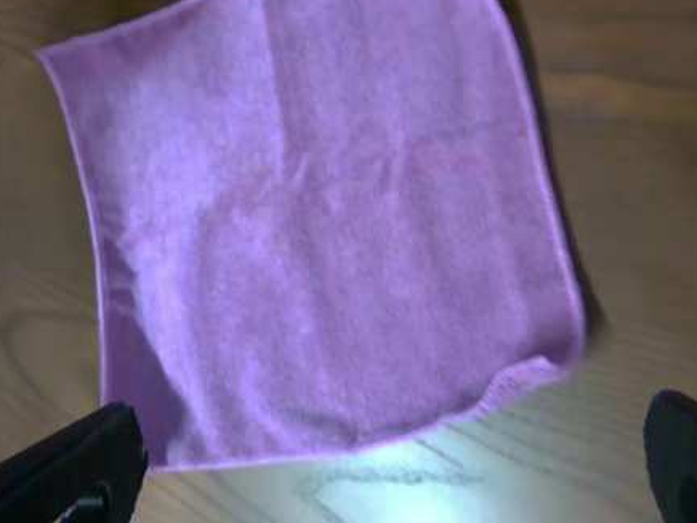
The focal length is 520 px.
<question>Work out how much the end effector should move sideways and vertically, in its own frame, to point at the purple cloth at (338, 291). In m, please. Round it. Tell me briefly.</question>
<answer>Move 0.03 meters left and 0.07 meters down.</answer>
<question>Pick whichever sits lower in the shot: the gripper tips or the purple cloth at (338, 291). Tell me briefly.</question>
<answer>The gripper tips are lower in the shot.</answer>
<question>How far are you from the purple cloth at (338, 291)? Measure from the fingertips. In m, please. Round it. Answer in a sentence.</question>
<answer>Measured at the fingertips, my distance to the purple cloth is 0.20 meters.</answer>
